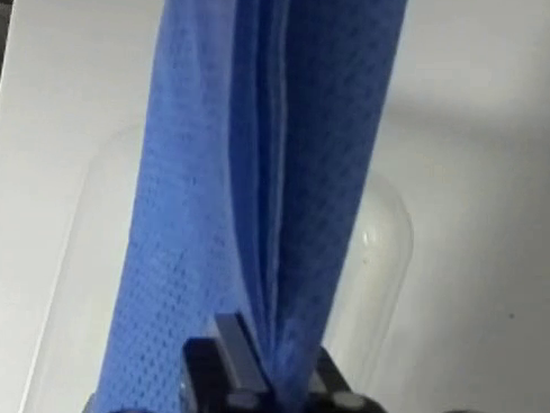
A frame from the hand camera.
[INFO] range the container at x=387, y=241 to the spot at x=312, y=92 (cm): 15.7
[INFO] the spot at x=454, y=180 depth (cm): 31.3
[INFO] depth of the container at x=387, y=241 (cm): 31.6
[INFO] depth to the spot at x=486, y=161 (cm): 31.2
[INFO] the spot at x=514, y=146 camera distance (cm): 31.0
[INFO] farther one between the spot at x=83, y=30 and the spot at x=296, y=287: spot at x=83, y=30
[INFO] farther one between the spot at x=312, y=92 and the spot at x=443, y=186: spot at x=443, y=186
